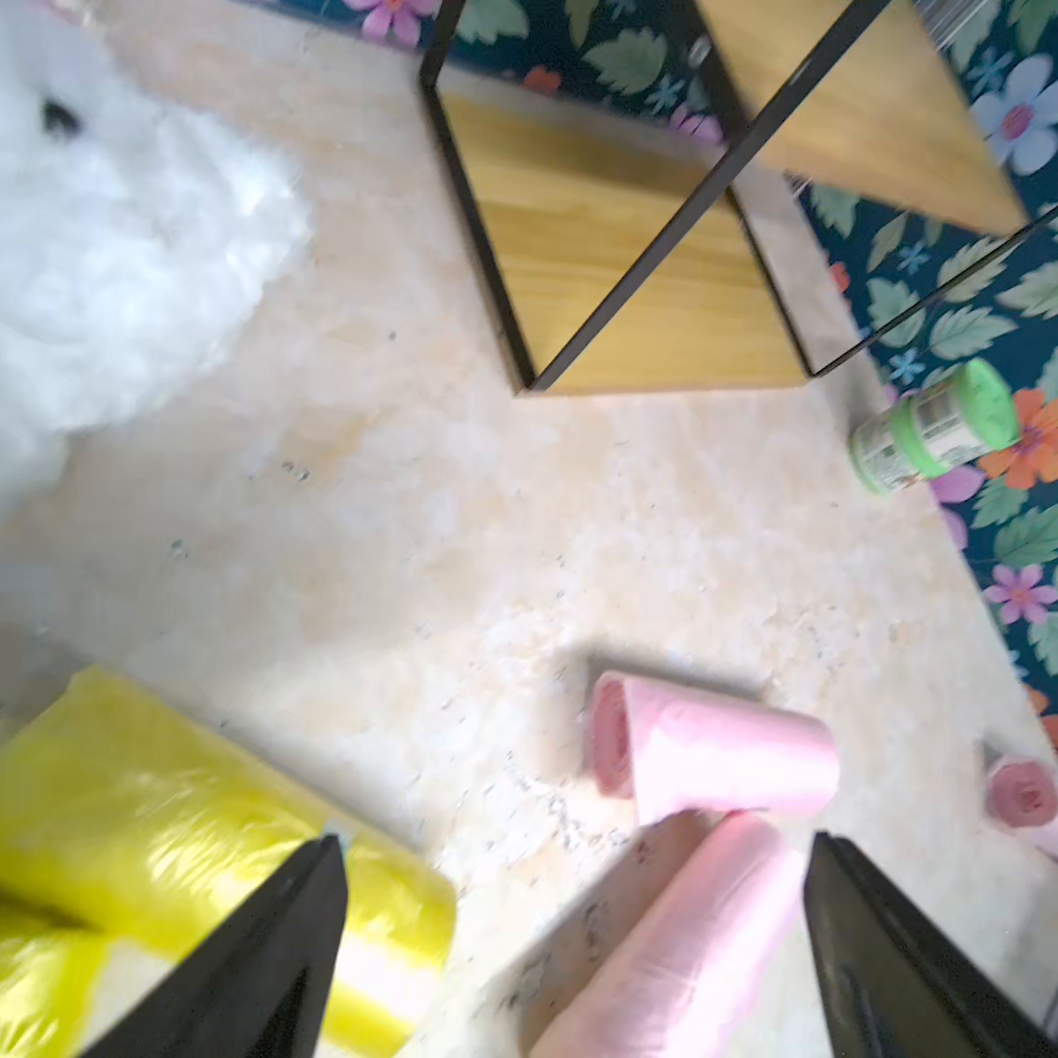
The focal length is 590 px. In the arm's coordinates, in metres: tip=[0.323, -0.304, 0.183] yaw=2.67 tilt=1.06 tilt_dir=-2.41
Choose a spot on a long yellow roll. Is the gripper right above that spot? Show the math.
Long yellow roll: at (118, 817)
Going straight down, the gripper lands at: (382, 868)
Offset right in the picture ≈ -0.071 m
Offset up in the picture ≈ 0.012 m
Picture right, in the arm's axes = (cos(yaw), sin(yaw)) = (cos(2.67), sin(2.67)) = (-0.891, 0.454)
Picture up, in the arm's axes = (-sin(yaw), cos(yaw)) = (-0.454, -0.891)
Move = offset right * picture right + offset up * picture up = -0.071 * (-0.891, 0.454) + 0.012 * (-0.454, -0.891) = (0.058, -0.043) m
New position = tip + move = (0.323, -0.304) + (0.058, -0.043) = (0.381, -0.347) m
Distance to move = sqrt(0.058^2 + (-0.043)^2) = 0.072 m
Lined up (within 0.02 m)? 0.072 >= 0.02, so no
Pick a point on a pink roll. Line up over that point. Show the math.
Pink roll: at (689, 747)
Going straight down, the gripper lands at: (382, 868)
Offset right in the picture ≈ 0.129 m
Offset up in the picture ≈ 0.044 m
Picture right, in the arm's axes = (cos(yaw), sin(yaw)) = (cos(2.67), sin(2.67)) = (-0.891, 0.454)
Picture up, in the arm's axes = (-sin(yaw), cos(yaw)) = (-0.454, -0.891)
Move = offset right * picture right + offset up * picture up = 0.129 * (-0.891, 0.454) + 0.044 * (-0.454, -0.891) = (-0.135, 0.019) m
New position = tip + move = (0.323, -0.304) + (-0.135, 0.019) = (0.188, -0.285) m
Distance to move = sqrt((-0.135)^2 + 0.019^2) = 0.136 m
Lined up before moving (within 0.02 m)? 0.136 >= 0.02, so no
